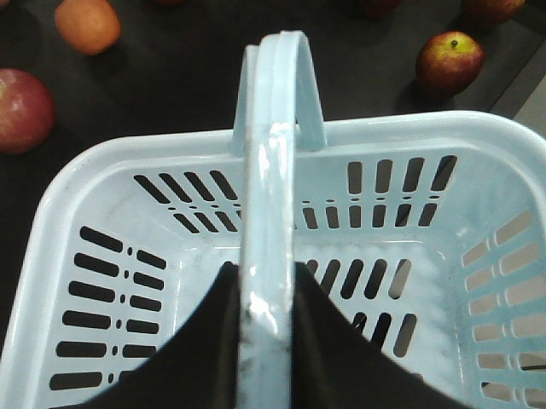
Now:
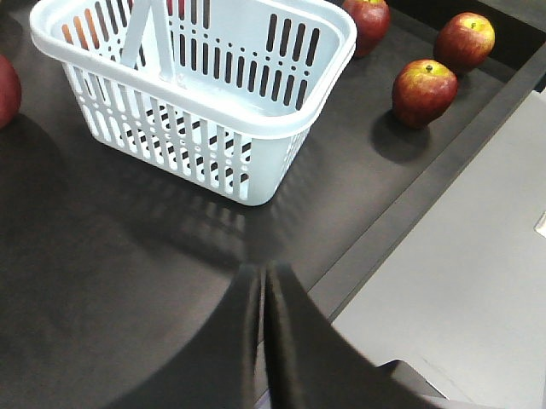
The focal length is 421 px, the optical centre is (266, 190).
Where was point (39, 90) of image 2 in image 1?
[67, 92]
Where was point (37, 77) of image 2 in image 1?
[63, 76]
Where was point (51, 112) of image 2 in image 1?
[82, 116]
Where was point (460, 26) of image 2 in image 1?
out of view
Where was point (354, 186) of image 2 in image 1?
hidden
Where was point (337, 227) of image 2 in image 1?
hidden
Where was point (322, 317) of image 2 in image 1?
on the gripper
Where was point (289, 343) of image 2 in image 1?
on the gripper
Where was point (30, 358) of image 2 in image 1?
hidden
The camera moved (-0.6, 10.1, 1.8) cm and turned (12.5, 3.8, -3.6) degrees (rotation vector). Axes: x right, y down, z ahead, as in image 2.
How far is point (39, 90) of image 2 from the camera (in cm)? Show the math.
Same point in image 1: (67, 92)
Lens distortion: small
Corrected for the turn = (67, 92) rotated by (-12.5, -3.8, 3.6) degrees = (42, 171)
Disparity in y = 171 - 90 = 81 px
Pixels from centre = 171 - 190 = -19 px
Depth = (focal length * move down - pixels from centre * move ahead) / disparity = (421 * 10.1 - (-19) * 1.8) / 81 = (4252.1 - (-34.2)) / 81 = 4286.3 / 81 = 52.9 cm
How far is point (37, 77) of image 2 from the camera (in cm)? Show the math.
Same point in image 1: (63, 76)
Lens distortion: small
Corrected for the turn = (63, 76) rotated by (-12.5, -3.8, 3.6) degrees = (41, 155)
Disparity in y = 155 - 77 = 78 px
Pixels from centre = 155 - 190 = -35 px
Depth = (focal length * move down - pixels from centre * move ahead) / disparity = (421 * 10.1 - (-35) * 1.8) / 78 = (4252.1 - (-63)) / 78 = 4315.1 / 78 = 55.3 cm
